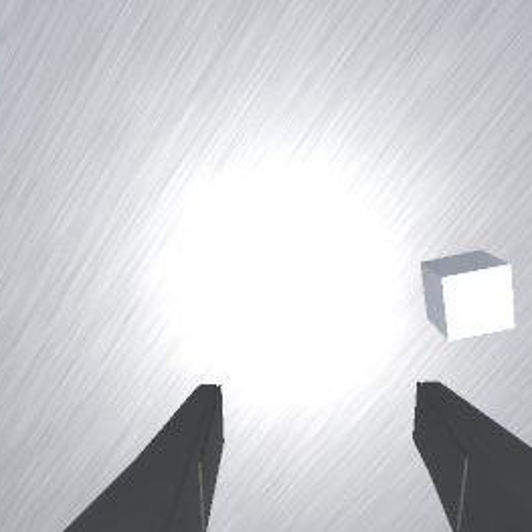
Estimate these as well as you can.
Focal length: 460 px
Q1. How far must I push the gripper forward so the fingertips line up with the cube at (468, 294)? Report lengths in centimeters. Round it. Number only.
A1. 11

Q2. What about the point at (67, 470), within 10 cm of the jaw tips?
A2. nope

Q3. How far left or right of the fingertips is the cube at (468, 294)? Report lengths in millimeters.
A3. 84 right

